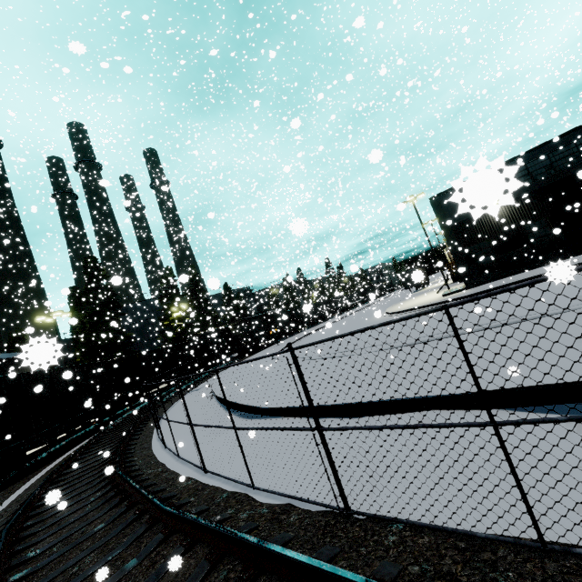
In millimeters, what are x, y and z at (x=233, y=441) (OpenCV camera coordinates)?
(-1519, 3958, 7652)

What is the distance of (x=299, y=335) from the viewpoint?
42.6 metres

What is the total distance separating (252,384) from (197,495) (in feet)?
30.8

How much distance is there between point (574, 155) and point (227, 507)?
90.4 ft

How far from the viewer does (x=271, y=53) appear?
247 inches

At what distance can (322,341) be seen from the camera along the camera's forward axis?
3.37m

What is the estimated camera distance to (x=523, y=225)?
20953 millimetres

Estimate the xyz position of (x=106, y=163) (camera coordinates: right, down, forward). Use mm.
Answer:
(-4912, -3408, 7762)

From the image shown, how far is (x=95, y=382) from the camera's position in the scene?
2030 centimetres

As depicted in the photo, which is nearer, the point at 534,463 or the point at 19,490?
the point at 534,463

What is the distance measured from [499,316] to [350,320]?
1088 inches

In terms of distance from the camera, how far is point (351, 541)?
119 inches

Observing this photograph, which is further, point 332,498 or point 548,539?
point 332,498

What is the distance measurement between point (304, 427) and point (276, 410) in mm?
5311

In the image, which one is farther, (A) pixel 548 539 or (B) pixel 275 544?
(B) pixel 275 544

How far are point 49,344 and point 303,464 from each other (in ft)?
16.3

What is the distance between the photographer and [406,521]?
303cm

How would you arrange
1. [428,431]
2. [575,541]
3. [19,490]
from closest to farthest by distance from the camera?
[575,541] → [428,431] → [19,490]

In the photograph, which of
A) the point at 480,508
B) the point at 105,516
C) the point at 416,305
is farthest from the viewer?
the point at 416,305

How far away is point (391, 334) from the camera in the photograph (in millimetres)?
16375

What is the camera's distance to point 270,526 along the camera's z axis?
12.1 ft

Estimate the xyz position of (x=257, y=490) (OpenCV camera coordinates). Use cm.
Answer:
(-55, 329, 479)

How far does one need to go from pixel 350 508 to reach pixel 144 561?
285cm
